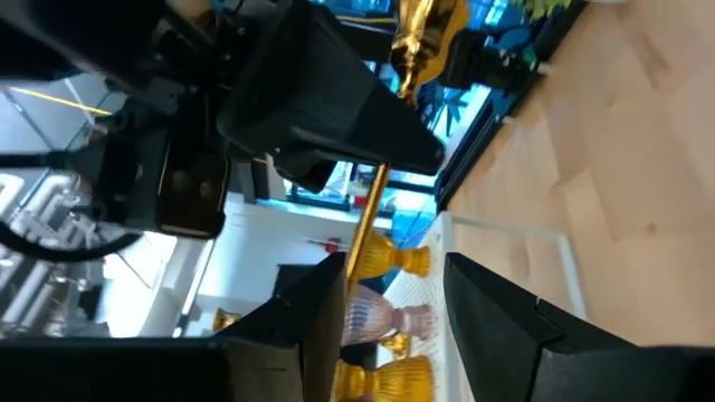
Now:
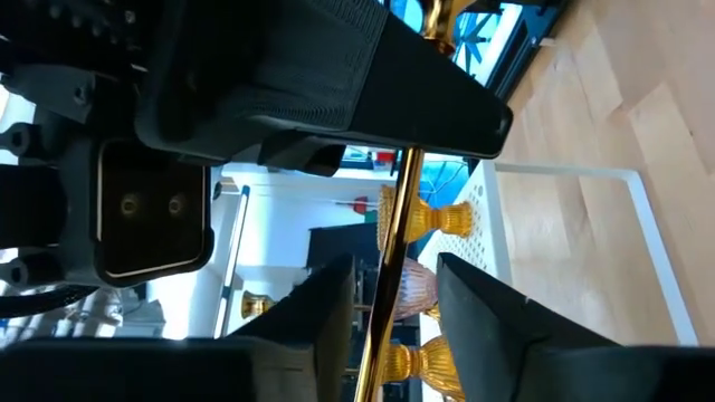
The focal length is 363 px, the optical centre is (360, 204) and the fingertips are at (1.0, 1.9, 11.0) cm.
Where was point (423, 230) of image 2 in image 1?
[387, 267]
